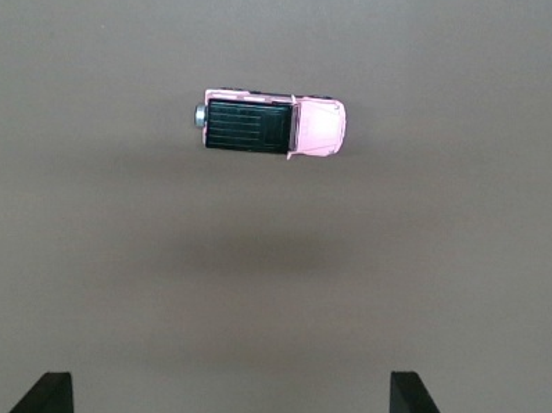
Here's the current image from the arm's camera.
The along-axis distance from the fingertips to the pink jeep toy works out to 29.1 centimetres.
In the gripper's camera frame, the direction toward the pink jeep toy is up.
